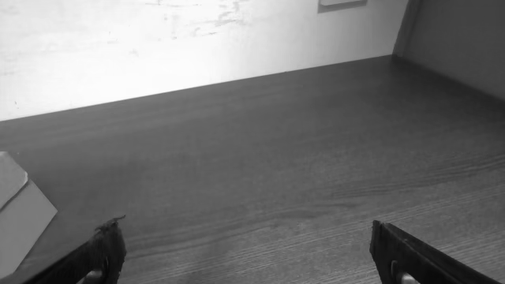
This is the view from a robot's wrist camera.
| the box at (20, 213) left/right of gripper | Left |
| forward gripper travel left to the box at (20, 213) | 142 mm |
